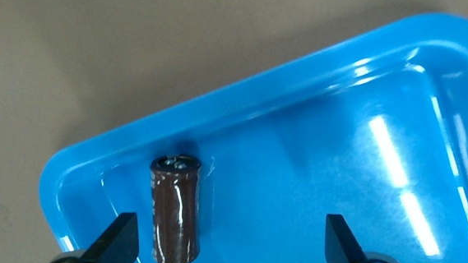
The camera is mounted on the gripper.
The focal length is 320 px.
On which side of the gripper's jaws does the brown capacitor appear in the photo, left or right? left
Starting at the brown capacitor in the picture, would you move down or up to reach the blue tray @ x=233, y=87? up
